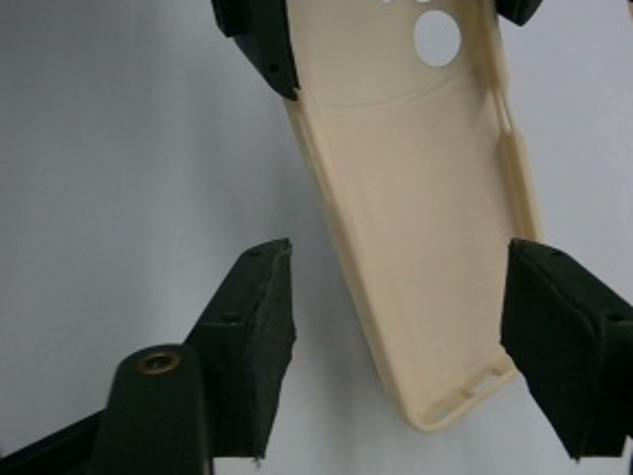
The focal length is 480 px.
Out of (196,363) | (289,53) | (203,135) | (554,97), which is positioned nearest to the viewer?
(196,363)

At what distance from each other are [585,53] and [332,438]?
38.0 cm

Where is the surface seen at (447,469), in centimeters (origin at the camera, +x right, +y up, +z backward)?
(5.7, -10.1, -20.2)

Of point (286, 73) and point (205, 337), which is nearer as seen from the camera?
point (205, 337)

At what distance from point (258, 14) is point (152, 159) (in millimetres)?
96

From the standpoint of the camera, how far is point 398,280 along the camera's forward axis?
0.165 m

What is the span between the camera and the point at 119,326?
0.558ft

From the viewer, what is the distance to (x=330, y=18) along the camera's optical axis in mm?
150

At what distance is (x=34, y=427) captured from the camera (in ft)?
0.494

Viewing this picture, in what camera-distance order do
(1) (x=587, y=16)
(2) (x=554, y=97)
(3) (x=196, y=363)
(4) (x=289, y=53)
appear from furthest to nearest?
(1) (x=587, y=16), (2) (x=554, y=97), (4) (x=289, y=53), (3) (x=196, y=363)

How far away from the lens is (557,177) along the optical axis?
0.309 metres

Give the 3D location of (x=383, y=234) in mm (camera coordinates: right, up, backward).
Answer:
(23, 1, -162)

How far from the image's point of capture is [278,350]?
86mm

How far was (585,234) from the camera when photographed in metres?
0.302

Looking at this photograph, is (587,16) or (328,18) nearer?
(328,18)

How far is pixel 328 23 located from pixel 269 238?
0.090m

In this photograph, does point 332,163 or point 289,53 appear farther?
point 332,163

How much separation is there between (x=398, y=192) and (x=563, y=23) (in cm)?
33.1

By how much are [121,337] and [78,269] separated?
0.091 feet

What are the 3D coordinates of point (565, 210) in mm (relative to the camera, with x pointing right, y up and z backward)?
(165, 18, -302)

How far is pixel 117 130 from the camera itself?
0.636 ft

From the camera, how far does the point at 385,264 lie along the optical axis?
0.163 metres

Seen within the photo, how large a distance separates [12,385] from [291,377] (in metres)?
0.091
